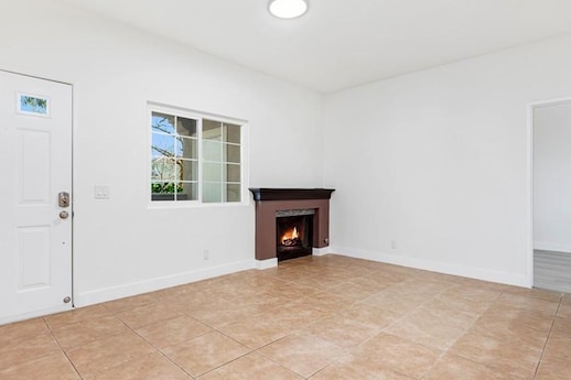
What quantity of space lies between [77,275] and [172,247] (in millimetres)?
994

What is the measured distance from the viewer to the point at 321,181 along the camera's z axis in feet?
19.5

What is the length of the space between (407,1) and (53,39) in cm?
333

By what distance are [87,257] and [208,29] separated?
2.72 meters

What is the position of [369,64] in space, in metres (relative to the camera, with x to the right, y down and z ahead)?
(1.18, -1.77, 4.51)

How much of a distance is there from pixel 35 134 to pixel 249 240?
2.79 meters

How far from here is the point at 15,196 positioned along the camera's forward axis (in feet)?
8.68

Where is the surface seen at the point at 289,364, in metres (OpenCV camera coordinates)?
(0.02, 1.14, 2.04)

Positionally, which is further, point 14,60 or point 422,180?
point 422,180

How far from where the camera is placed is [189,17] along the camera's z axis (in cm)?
321

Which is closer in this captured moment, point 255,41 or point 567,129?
point 255,41

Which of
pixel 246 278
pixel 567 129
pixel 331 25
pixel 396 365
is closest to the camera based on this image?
pixel 396 365

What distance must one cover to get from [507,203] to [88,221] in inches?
190

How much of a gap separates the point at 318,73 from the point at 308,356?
400 cm

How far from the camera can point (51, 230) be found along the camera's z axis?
283 cm

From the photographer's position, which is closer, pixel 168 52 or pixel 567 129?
pixel 168 52

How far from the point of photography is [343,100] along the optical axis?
568cm

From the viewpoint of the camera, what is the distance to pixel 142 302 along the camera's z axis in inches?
124

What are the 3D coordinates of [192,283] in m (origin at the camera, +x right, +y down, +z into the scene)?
(-1.14, 1.15, 3.79)

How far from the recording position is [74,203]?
2.96 m

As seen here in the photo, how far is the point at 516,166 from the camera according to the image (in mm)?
3974

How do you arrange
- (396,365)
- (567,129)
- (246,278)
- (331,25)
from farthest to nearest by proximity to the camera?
(567,129)
(246,278)
(331,25)
(396,365)

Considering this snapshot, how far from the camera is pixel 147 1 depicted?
294 centimetres
